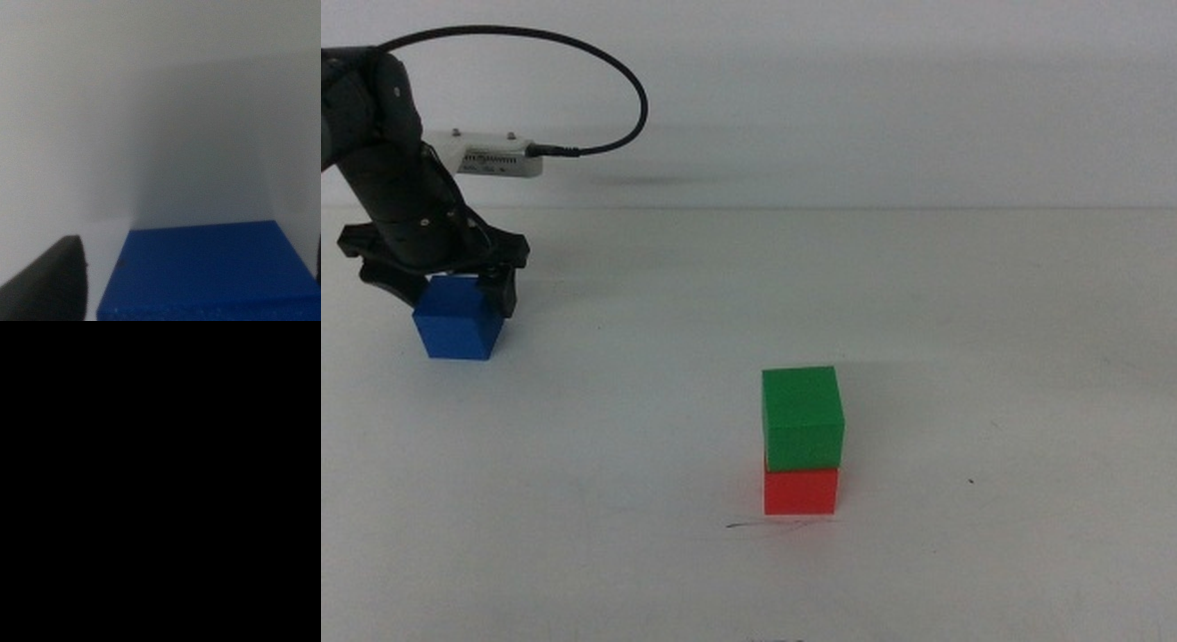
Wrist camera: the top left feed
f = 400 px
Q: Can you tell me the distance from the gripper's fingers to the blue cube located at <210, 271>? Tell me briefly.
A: From the fingertips, the distance to the blue cube located at <210, 271> comes to 5 mm.
